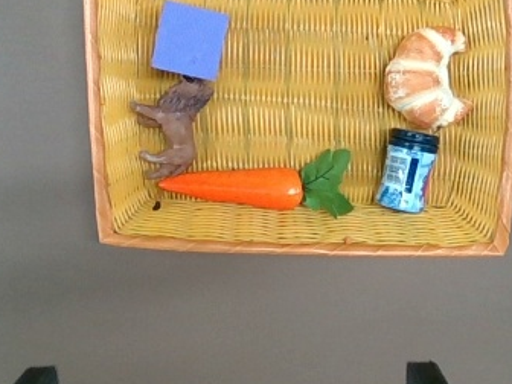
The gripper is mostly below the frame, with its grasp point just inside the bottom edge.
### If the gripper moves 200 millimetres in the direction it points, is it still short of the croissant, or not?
yes

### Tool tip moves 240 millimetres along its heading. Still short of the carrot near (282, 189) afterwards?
yes

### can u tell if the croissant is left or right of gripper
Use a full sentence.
The croissant lies to the gripper's right.

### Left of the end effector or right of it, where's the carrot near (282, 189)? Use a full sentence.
Measured against the claw, the carrot near (282, 189) lies right.

